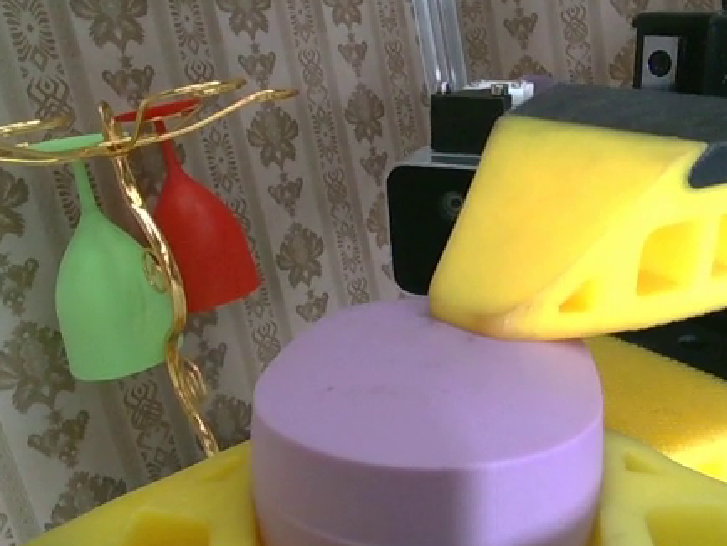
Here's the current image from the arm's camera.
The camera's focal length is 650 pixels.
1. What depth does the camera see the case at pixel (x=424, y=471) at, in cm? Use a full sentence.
The case at pixel (x=424, y=471) has a depth from the camera of 5.8 cm.
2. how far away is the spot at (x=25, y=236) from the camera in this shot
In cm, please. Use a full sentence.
The estimated depth of the spot at (x=25, y=236) from the camera is 53.7 cm.
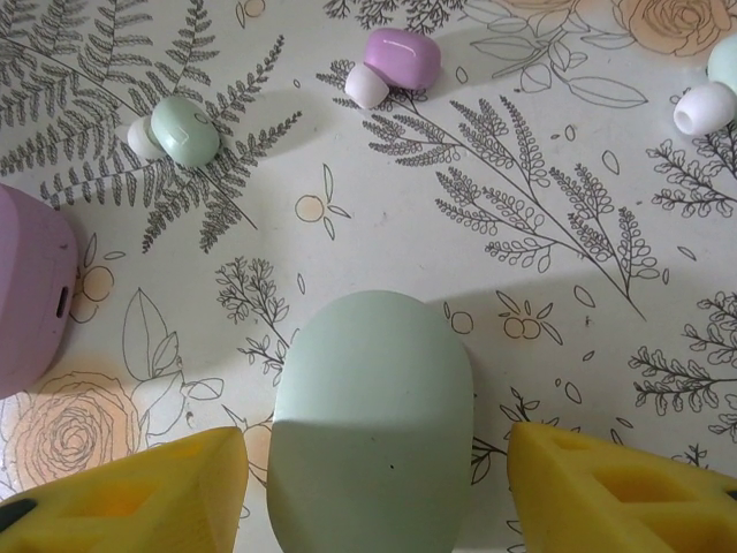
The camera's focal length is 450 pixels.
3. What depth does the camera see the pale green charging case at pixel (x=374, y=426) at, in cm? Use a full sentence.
The pale green charging case at pixel (x=374, y=426) has a depth from the camera of 8.2 cm.
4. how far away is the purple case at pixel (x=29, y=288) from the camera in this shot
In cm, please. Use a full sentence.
The estimated depth of the purple case at pixel (x=29, y=288) from the camera is 11.3 cm.
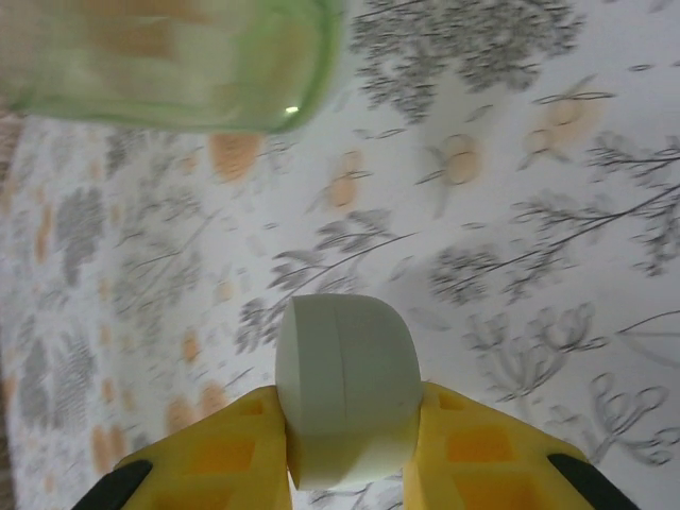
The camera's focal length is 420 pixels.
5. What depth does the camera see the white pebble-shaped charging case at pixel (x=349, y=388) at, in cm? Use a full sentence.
The white pebble-shaped charging case at pixel (x=349, y=388) has a depth from the camera of 7.7 cm.
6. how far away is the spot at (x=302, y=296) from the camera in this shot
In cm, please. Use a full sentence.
The estimated depth of the spot at (x=302, y=296) from the camera is 9.2 cm.
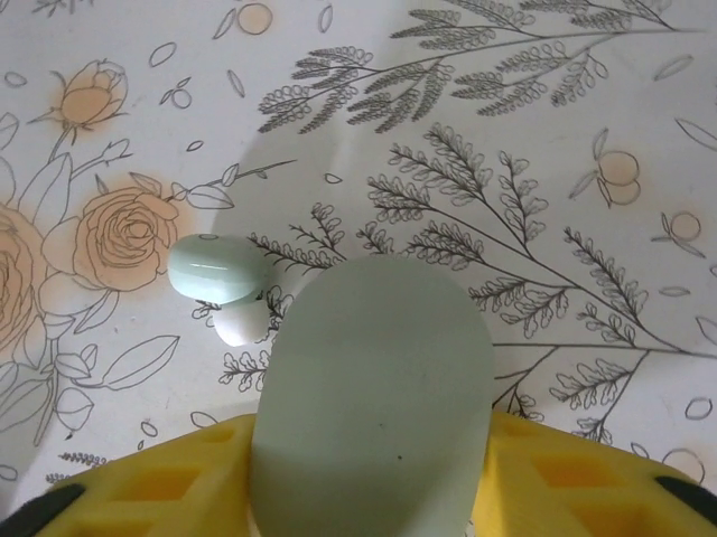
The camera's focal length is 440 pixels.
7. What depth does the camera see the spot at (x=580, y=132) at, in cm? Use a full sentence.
The spot at (x=580, y=132) has a depth from the camera of 10.6 cm.
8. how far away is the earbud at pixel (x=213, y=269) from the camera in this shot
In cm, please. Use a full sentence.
The estimated depth of the earbud at pixel (x=213, y=269) from the camera is 9.1 cm.
